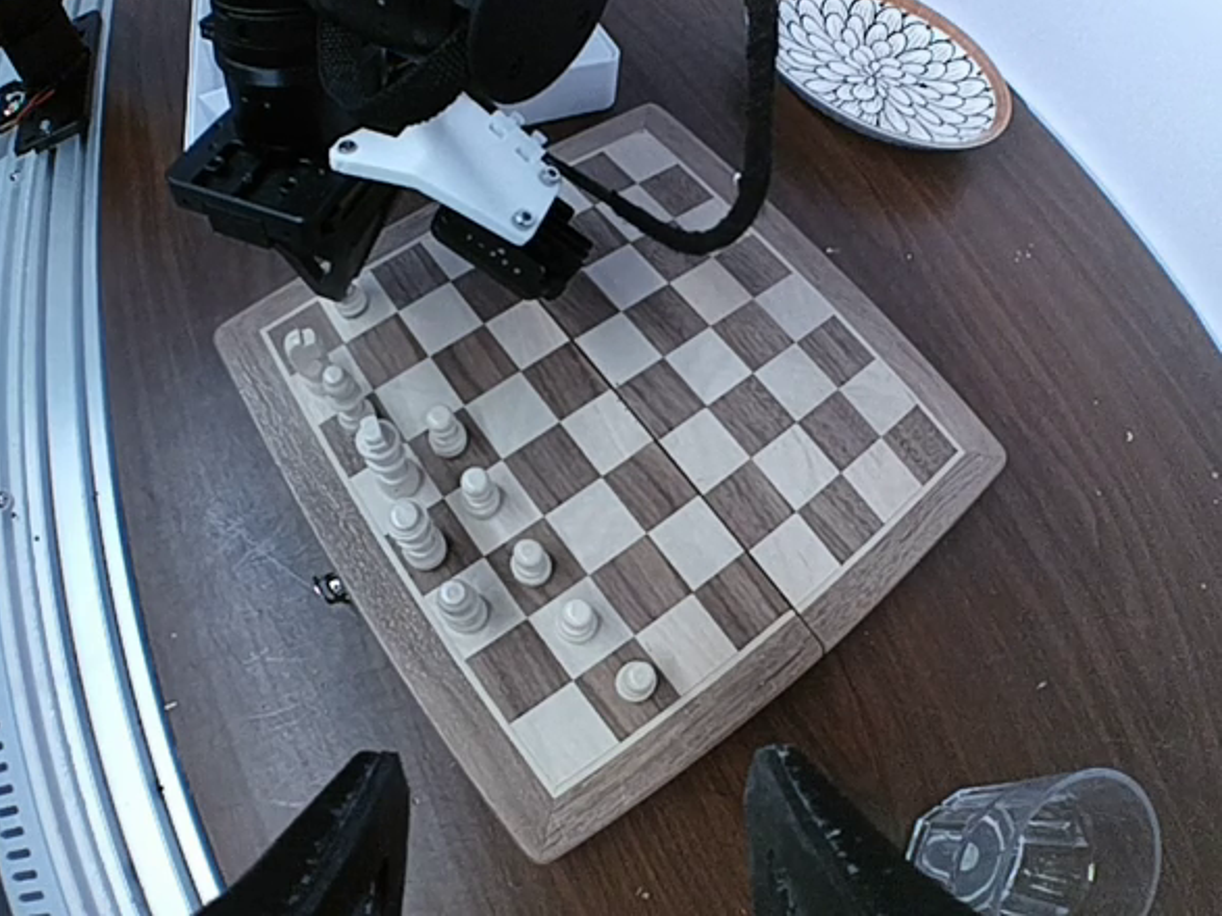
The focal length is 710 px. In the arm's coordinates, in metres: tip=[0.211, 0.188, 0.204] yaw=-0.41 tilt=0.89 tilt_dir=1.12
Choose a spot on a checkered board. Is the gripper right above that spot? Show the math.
Checkered board: pixel (715, 452)
Where the gripper would land: (557, 766)
Error right in the picture: about 0.068 m
Error up in the picture: about 0.129 m
Picture right, in the arm's axes = (cos(yaw), sin(yaw)) = (cos(-0.41), sin(-0.41)) = (0.917, -0.399)
Picture up, in the arm's axes = (-sin(yaw), cos(yaw)) = (0.399, 0.917)
Move = error right * picture right + error up * picture up = 0.068 * (0.917, -0.399) + 0.129 * (0.399, 0.917) = (0.114, 0.091) m
Target = tip + move = (0.211, 0.188) + (0.114, 0.091) = (0.325, 0.279) m
Length of the move = sqrt(0.114^2 + 0.091^2) = 0.146 m
Lined up (within 0.02 m)? 0.146 >= 0.02, so no
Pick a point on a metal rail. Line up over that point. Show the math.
Metal rail: pixel (94, 831)
Where the gripper would land: (557, 766)
Error right in the picture: about -0.214 m
Error up in the picture: about -0.055 m
Picture right, in the arm's axes = (cos(yaw), sin(yaw)) = (cos(-0.41), sin(-0.41)) = (0.917, -0.399)
Picture up, in the arm's axes = (-sin(yaw), cos(yaw)) = (0.399, 0.917)
Move = error right * picture right + error up * picture up = -0.214 * (0.917, -0.399) + (-0.055) * (0.399, 0.917) = (-0.218, 0.035) m
Target = tip + move = (0.211, 0.188) + (-0.218, 0.035) = (-0.007, 0.223) m
Length of the move = sqrt((-0.218)^2 + 0.035^2) = 0.221 m
Lined up before the move (within 0.02 m)? 0.221 >= 0.02, so no
